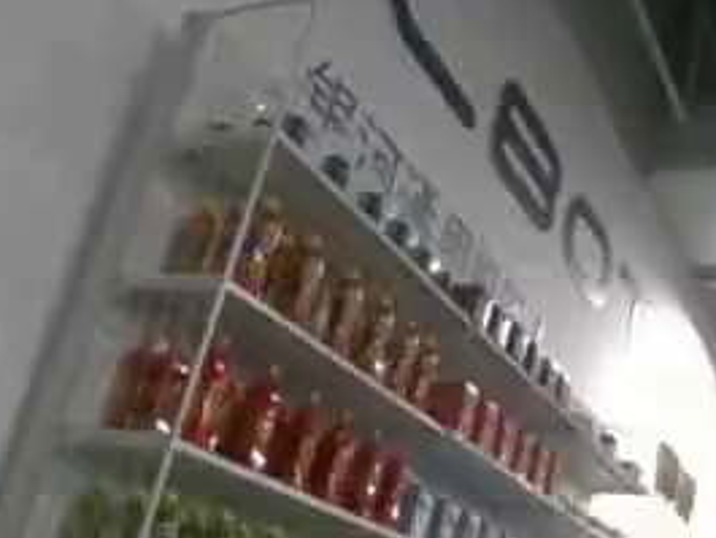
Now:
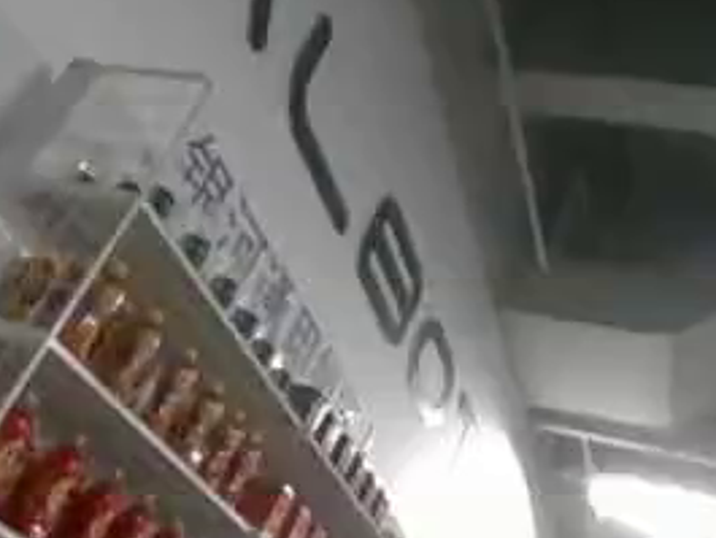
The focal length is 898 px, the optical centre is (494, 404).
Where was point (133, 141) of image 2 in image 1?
[258, 79]
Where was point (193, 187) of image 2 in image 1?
[321, 114]
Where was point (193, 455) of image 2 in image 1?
[377, 368]
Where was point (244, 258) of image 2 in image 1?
[384, 171]
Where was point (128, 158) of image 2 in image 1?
[256, 94]
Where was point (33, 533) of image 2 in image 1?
[254, 463]
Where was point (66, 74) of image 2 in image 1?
[183, 27]
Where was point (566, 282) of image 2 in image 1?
[708, 129]
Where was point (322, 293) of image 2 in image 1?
[464, 192]
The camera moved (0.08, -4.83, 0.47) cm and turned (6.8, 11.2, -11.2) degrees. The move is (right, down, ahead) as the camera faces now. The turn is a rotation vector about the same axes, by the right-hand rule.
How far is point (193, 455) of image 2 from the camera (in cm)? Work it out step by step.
Match in image 1: (377, 368)
Lens distortion: small
With the camera's turn undone = (377, 368) rotated by (-6.8, -11.2, 11.2) degrees = (191, 434)
Parallax in y = 434 - 455 = -21 px
Pixels from centre = 434 - 404 = 30 px
Depth = (focal length * move down - pixels from centre * move ahead) / parallax = (898 * (-4.83) - 30 * 0.47) / (-21) = (-4337.34 - 14.1) / (-21) = -4351.44 / (-21) = 207.2 cm
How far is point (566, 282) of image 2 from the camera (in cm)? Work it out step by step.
Match in image 1: (708, 129)
Lens distortion: small
With the camera's turn undone = (708, 129) rotated by (-6.8, -11.2, 11.2) degrees = (562, 275)
Parallax in y = 275 - 282 = -7 px, too small to triangulate
Depth by eye ~ 508.2 cm
